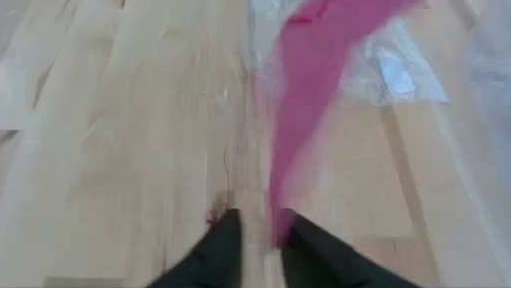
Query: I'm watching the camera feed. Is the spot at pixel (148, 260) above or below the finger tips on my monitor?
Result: Below.
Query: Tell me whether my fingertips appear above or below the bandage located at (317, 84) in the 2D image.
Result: Below.
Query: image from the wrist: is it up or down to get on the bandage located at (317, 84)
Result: Up.
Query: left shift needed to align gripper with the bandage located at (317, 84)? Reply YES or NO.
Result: NO.
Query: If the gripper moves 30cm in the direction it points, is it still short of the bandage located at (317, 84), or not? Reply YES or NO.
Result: NO.
